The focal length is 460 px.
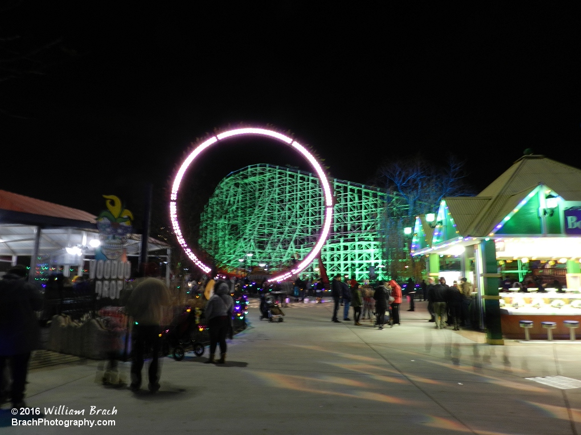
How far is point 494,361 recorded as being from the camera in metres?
8.28

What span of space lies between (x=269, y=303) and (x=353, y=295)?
9.90ft

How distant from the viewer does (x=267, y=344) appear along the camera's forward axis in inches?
407

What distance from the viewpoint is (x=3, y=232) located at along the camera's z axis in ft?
54.0

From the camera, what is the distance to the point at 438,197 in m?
35.1

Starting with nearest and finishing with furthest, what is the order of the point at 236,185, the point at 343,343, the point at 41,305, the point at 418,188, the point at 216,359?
1. the point at 41,305
2. the point at 216,359
3. the point at 343,343
4. the point at 418,188
5. the point at 236,185

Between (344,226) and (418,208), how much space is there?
2170 centimetres

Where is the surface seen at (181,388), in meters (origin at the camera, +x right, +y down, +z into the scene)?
(-1.42, 2.24, 5.95)

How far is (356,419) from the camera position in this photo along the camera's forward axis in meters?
4.71

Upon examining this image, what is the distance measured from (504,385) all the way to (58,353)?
24.4 ft

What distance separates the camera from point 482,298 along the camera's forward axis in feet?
40.0

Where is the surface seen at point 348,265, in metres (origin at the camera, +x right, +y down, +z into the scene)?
(7.19, 5.89, 56.06)

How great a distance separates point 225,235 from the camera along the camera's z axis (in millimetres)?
23453

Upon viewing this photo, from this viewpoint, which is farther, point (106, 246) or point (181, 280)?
point (181, 280)

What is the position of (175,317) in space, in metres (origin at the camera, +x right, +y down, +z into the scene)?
(-2.28, 1.98, 8.98)

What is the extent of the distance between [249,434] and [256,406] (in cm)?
95

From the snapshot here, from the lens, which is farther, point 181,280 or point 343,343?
point 181,280

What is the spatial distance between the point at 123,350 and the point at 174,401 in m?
2.80

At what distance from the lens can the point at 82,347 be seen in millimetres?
7930

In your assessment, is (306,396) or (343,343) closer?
(306,396)

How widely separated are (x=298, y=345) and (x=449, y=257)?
1272cm

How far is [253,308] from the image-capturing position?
23406mm

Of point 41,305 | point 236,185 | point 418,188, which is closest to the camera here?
point 41,305
